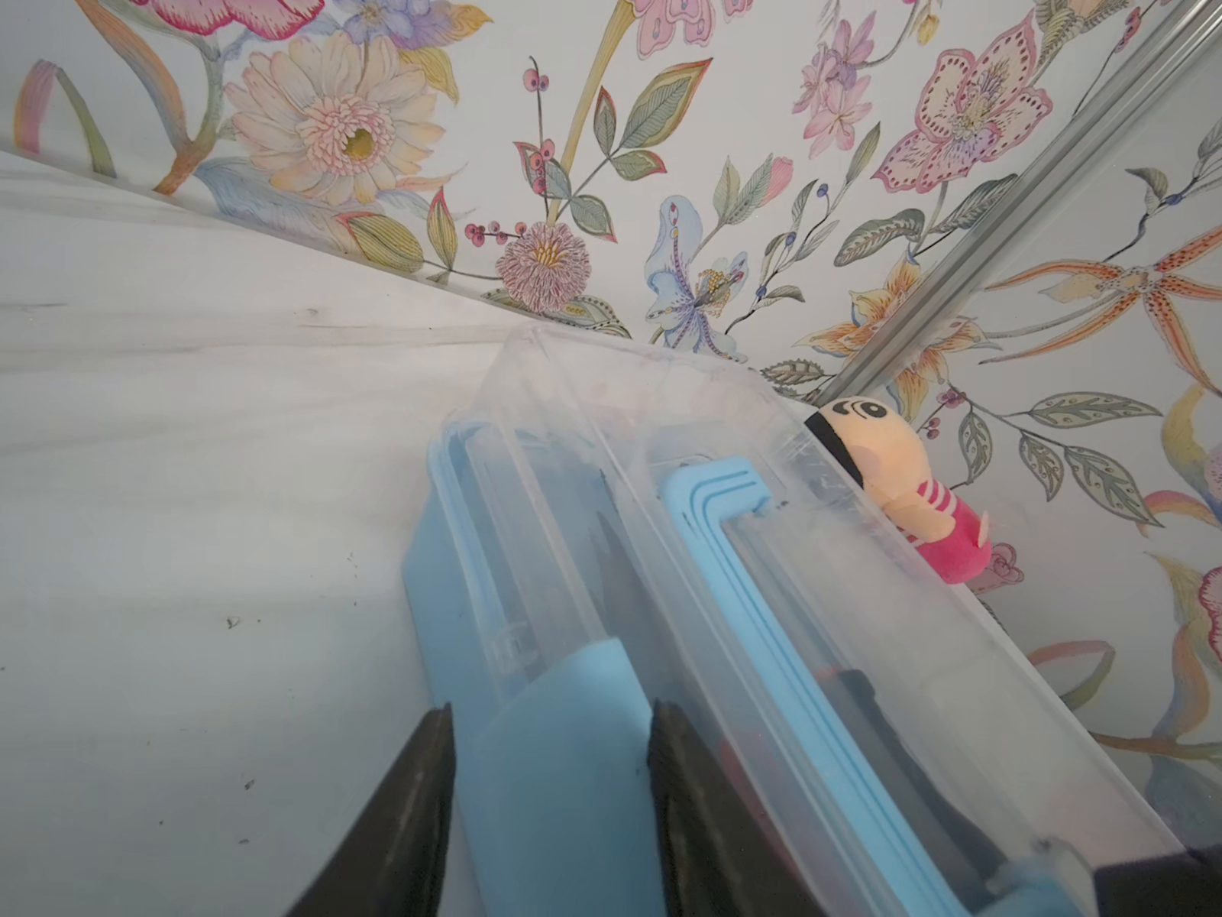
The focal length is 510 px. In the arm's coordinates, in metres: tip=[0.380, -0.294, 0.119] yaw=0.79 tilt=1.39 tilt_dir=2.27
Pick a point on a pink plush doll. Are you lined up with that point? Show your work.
Pink plush doll: pixel (893, 491)
Spot straight below the gripper: (386, 900)
Gap right in the picture ≈ 0.348 m
Gap up in the picture ≈ 0.274 m
Picture right, in the arm's axes = (cos(yaw), sin(yaw)) = (cos(0.79), sin(0.79)) = (0.704, 0.710)
Picture up, in the arm's axes = (-sin(yaw), cos(yaw)) = (-0.710, 0.704)
Move = gap right * picture right + gap up * picture up = 0.348 * (0.704, 0.710) + 0.274 * (-0.710, 0.704) = (0.050, 0.440) m
Target = tip + move = (0.380, -0.294) + (0.050, 0.440) = (0.430, 0.146) m
Length of the move = sqrt(0.050^2 + 0.440^2) = 0.443 m
Lined up (within 0.02 m)? 0.443 >= 0.02, so no
